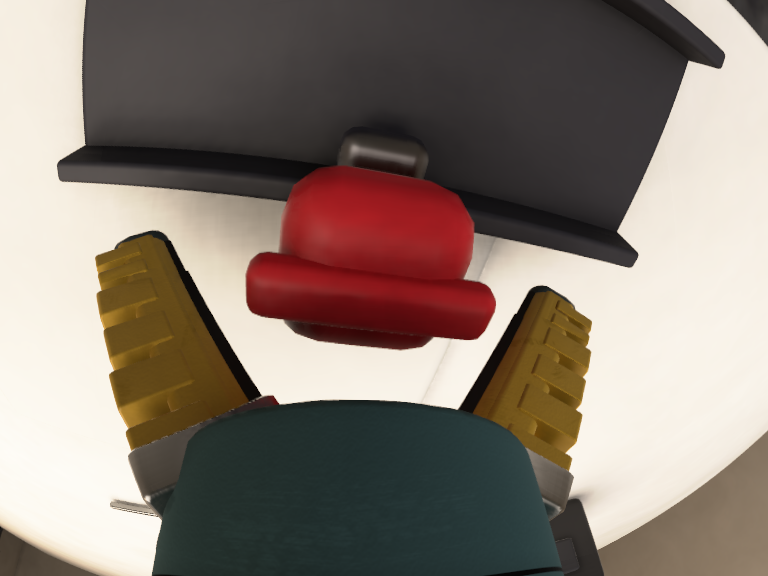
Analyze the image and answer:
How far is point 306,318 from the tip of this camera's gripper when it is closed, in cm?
4.2

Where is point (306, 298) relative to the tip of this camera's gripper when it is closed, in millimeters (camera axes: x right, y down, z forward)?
(-5, -1, -45)

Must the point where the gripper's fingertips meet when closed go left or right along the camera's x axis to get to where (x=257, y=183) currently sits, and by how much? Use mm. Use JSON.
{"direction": "left", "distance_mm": 26}

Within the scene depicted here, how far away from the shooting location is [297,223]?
7.3cm

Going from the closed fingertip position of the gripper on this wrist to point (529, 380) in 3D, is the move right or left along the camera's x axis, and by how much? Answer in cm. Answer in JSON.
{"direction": "right", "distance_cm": 4.4}

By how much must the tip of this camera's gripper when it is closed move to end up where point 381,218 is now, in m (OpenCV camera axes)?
(0.010, -0.016, -0.046)

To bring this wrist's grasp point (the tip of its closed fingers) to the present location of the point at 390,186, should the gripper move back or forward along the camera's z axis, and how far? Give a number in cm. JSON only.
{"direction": "back", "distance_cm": 4.2}

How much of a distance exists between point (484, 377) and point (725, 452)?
3.065ft

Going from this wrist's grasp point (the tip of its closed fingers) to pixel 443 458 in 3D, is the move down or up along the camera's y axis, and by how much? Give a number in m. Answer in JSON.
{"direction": "down", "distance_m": 0.018}

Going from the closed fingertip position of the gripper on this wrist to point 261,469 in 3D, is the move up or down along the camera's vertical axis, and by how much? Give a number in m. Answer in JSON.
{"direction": "down", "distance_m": 0.018}

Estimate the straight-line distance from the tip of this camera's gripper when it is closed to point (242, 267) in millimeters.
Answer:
59

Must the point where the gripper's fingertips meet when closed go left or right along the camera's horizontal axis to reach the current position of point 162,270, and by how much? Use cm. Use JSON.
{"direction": "left", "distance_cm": 4.5}

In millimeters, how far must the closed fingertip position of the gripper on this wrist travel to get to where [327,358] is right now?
77

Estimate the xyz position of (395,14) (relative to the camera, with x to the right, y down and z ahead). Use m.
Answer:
(0.003, -0.079, 0.088)

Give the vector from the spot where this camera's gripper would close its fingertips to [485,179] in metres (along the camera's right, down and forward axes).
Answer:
(0.046, -0.040, 0.005)

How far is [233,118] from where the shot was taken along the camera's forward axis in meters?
0.103

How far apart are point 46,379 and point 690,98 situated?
42.7cm

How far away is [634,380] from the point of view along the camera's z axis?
254 millimetres

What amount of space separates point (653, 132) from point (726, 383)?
395mm

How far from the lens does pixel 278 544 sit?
0.100 ft
